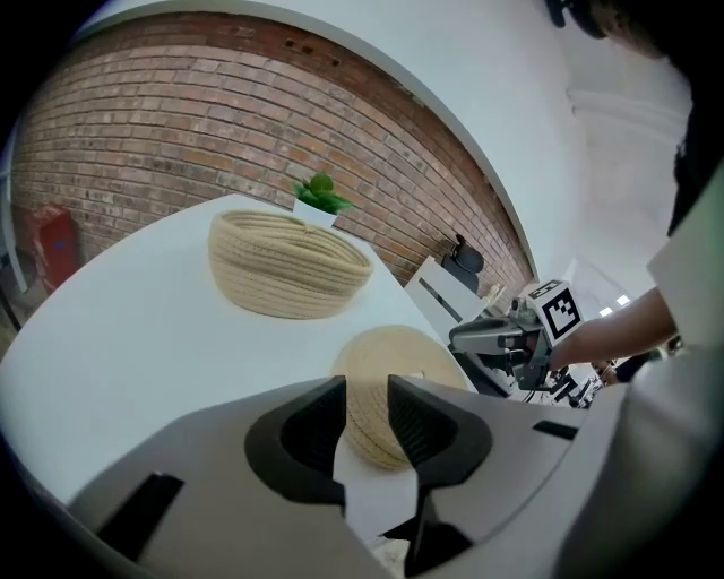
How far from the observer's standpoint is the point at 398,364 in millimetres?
209

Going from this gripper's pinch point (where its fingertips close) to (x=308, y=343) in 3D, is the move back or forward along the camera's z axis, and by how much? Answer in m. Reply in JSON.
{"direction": "forward", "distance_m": 0.073}

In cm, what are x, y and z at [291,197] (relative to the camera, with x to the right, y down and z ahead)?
(-29.7, -37.4, 60.8)

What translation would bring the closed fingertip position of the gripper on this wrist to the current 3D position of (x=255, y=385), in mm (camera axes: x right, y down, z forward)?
(-99, 26, 7)

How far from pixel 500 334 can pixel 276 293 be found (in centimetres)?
29.5

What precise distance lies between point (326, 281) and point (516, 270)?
2.264 meters

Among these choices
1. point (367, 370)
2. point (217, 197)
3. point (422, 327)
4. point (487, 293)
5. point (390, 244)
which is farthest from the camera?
point (487, 293)

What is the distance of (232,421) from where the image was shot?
0.047m

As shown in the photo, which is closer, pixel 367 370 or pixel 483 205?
pixel 367 370

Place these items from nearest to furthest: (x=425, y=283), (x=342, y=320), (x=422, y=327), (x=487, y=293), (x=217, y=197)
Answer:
(x=342, y=320) < (x=422, y=327) < (x=217, y=197) < (x=425, y=283) < (x=487, y=293)

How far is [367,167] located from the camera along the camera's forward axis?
63.2 cm

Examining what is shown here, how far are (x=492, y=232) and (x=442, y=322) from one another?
3.174 ft

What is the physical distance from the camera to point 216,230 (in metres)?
0.134

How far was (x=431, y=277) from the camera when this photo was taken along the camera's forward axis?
0.778 meters

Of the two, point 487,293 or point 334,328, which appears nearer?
point 334,328

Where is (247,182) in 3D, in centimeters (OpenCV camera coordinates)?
(-45.1, -41.1, 51.3)

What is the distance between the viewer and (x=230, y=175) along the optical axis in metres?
0.473

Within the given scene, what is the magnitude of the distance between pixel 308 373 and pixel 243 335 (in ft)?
0.248

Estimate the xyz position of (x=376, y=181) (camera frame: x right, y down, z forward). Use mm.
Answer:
(48, -480, 679)

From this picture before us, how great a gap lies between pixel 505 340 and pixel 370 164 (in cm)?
76.2

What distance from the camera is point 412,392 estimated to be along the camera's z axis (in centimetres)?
8.2

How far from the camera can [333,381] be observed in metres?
0.098

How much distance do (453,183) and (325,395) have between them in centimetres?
107.4

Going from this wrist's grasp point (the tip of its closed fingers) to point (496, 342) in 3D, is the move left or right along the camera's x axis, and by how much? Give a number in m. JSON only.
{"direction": "right", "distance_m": 0.179}

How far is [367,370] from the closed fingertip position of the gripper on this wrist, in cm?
7.7

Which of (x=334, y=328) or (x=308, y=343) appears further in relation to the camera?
(x=334, y=328)

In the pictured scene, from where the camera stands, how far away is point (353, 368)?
0.567 feet
